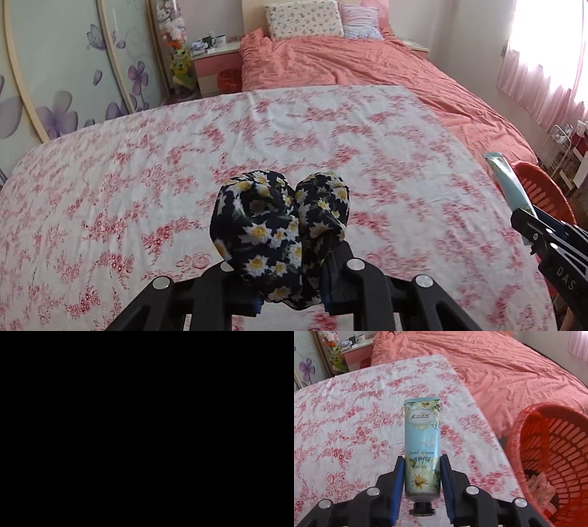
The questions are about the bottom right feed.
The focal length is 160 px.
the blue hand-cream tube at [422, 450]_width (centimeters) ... 2.6
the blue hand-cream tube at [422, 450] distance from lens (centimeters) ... 11.6
